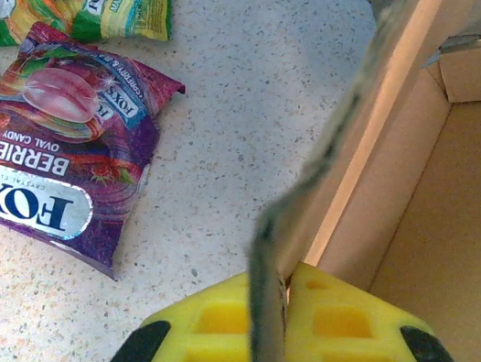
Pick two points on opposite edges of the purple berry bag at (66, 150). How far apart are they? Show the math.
Real size ≈ 13.1 cm
Opposite edges: (32, 236), (106, 52)
Size in pixels = √((106 − 32)² + (236 − 52)²) = 198 px
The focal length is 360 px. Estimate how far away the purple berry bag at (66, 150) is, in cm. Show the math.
Distance from the camera = focal length × real size / size in pixels = 360 × 13.1 / 198 = 23.8 cm
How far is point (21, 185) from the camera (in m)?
0.217
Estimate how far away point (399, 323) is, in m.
0.063
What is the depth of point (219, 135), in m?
0.266
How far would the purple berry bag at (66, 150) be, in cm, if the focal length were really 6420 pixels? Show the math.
Distance from the camera = focal length × real size / size in pixels = 6420 × 13.1 / 198 = 424.8 cm
